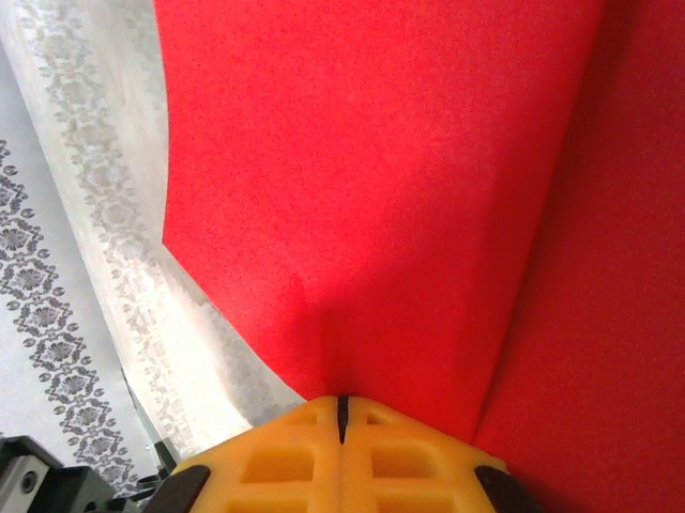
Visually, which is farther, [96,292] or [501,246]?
[96,292]

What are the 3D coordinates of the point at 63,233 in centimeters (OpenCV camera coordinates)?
(-40.2, -4.0, 60.1)

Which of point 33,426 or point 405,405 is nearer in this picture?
point 405,405

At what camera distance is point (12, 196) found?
0.561 metres

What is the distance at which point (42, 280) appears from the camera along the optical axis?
59.6 centimetres

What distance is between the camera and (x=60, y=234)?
1.968 feet

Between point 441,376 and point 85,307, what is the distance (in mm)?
695

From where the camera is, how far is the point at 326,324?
0.280 feet

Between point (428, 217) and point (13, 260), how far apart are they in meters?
0.689

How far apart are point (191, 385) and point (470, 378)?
8.82 inches

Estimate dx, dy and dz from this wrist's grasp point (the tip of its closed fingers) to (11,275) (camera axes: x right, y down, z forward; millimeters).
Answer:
(-458, -16, 481)

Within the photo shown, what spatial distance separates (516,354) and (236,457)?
0.046m

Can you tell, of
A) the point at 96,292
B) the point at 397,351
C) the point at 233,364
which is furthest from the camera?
the point at 96,292

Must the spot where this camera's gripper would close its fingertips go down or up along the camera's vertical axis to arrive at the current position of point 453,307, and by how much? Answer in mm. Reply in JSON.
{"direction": "up", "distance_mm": 28}

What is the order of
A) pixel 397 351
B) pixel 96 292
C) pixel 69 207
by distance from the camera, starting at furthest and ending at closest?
pixel 96 292 → pixel 69 207 → pixel 397 351

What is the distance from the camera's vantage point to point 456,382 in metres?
0.072

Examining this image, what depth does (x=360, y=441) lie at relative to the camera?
2.75 inches

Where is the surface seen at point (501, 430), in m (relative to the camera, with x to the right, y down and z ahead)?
(0.025, 0.027, 0.066)

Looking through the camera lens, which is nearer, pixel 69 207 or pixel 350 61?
pixel 350 61

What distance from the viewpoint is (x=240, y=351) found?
0.495ft

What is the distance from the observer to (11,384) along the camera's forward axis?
1.949ft

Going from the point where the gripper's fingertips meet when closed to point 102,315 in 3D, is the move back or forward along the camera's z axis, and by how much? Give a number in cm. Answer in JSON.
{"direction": "forward", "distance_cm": 55.5}

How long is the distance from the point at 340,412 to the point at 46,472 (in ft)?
0.370

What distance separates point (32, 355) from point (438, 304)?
28.39 inches

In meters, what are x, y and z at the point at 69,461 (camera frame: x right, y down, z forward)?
(-0.431, 0.316, 0.656)

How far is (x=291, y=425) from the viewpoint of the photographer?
0.076m

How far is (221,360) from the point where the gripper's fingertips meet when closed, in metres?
0.099
